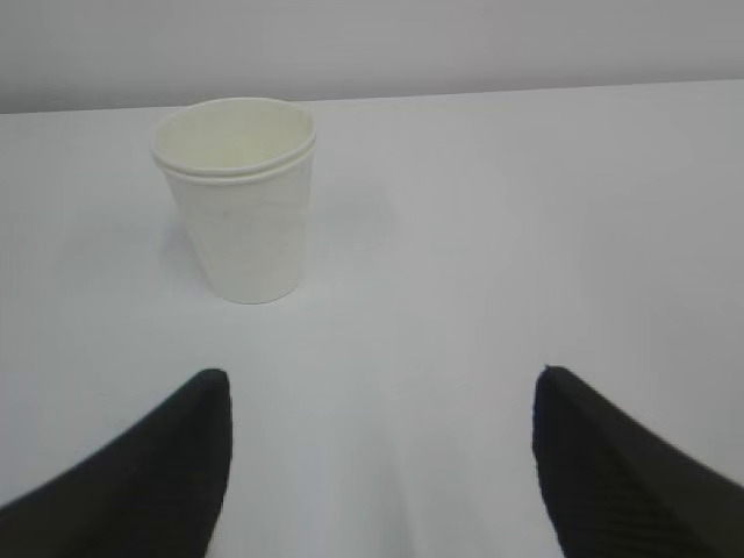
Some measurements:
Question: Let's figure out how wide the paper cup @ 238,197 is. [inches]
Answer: approx. 2.4 in

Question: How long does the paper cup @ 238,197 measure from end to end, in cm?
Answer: approx. 9.9 cm

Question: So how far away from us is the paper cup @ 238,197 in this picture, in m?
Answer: approx. 0.246 m

